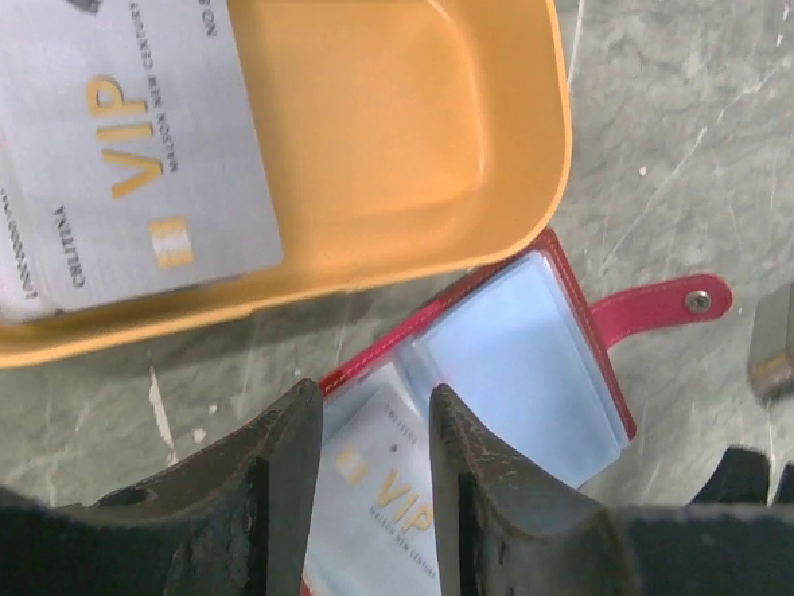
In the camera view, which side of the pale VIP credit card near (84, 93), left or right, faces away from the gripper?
left
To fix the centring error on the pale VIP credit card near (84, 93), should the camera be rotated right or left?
left
